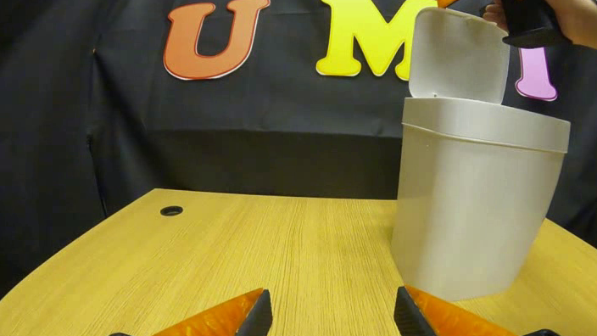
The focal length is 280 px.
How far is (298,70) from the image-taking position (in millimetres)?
596

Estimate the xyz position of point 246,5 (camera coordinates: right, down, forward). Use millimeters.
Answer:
(-147, -468, 566)

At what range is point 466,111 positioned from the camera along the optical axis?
20.7 cm

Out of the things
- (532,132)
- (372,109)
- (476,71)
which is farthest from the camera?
(372,109)

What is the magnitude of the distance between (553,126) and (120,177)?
918 millimetres

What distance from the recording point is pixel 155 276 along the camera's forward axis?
317mm

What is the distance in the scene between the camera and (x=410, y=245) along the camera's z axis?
315mm

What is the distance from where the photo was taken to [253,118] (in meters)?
0.62

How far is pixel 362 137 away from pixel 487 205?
40.2 centimetres

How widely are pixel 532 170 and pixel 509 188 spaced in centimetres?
3.7

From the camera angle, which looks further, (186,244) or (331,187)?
(331,187)

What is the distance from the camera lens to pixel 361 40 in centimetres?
57.1

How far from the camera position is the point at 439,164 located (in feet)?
0.80

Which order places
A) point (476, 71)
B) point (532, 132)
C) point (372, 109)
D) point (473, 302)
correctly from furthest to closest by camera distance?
point (372, 109) > point (476, 71) > point (473, 302) > point (532, 132)

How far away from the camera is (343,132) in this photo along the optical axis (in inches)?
23.99

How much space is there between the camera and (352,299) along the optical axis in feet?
0.95

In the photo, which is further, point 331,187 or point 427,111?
point 331,187

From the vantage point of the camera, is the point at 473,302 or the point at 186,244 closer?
the point at 473,302

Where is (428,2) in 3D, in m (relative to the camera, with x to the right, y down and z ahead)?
(0.320, -0.515, 0.533)

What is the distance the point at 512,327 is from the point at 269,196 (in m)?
0.58

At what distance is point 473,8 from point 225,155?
83.9cm

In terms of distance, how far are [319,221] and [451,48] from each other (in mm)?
427

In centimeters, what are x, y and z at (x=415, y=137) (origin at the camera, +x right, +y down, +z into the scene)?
(14.0, -4.5, 30.4)
